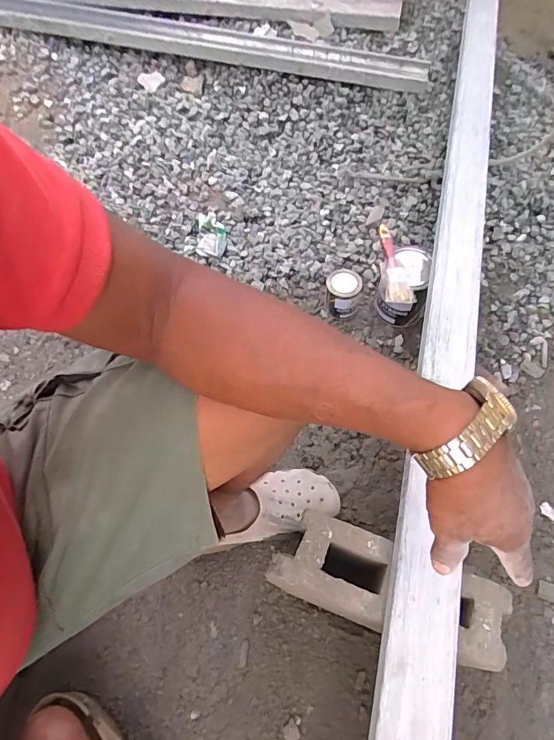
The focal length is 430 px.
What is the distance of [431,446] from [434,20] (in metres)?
1.611

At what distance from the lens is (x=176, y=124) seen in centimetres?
132.7

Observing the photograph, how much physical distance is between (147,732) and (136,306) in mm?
627

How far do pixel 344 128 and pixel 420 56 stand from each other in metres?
0.322

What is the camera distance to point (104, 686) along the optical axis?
2.057 feet

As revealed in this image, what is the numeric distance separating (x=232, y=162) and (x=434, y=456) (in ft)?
3.915

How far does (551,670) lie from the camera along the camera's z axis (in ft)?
1.938

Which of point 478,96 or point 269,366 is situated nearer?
point 269,366

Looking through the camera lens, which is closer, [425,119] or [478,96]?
[478,96]

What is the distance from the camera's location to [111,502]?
37.7 centimetres

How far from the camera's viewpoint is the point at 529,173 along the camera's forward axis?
3.660 feet

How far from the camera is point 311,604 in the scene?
0.664 meters

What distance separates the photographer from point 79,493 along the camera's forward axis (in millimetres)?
375

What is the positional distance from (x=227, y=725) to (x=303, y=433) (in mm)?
462

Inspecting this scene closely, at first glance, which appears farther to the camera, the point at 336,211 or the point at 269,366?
the point at 336,211

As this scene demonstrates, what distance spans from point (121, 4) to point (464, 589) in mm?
1893

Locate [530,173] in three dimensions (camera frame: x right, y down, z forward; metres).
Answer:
(0.674, -0.514, 1.118)

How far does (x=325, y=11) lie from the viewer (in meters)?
1.378

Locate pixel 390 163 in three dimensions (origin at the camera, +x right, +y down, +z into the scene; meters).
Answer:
(0.305, -0.538, 1.159)

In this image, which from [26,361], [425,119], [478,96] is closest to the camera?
[26,361]

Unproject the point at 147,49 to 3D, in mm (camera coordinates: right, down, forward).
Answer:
(-392, -994, 1483)

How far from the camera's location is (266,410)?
30.7 cm

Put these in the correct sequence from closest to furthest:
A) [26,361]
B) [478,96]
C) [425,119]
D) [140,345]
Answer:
1. [140,345]
2. [26,361]
3. [478,96]
4. [425,119]
